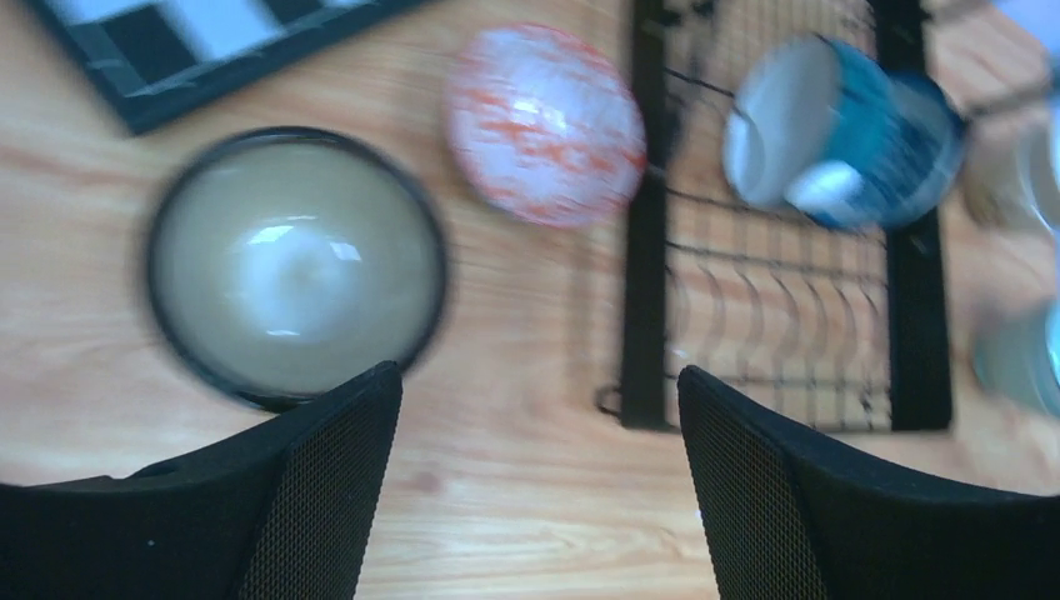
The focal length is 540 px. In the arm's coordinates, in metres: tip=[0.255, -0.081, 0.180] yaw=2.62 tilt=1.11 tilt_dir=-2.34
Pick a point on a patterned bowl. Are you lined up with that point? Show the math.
Patterned bowl: at (546, 125)
Going straight down, the gripper lands at: (405, 385)
Error right in the image ≈ 0.076 m
Error up in the image ≈ 0.167 m
Image right, in the arm's axes = (cos(yaw), sin(yaw)) = (cos(2.62), sin(2.62)) = (-0.867, 0.498)
Image up, in the arm's axes = (-sin(yaw), cos(yaw)) = (-0.498, -0.867)
Move = error right × image right + error up × image up = 0.076 × (-0.867, 0.498) + 0.167 × (-0.498, -0.867) = (-0.149, -0.107) m
Target = tip + move = (0.255, -0.081) + (-0.149, -0.107) = (0.106, -0.188) m
Distance to move = √((-0.149)² + (-0.107)²) = 0.183 m
Lined up (within 0.02 m)? 0.183 ≥ 0.02, so no
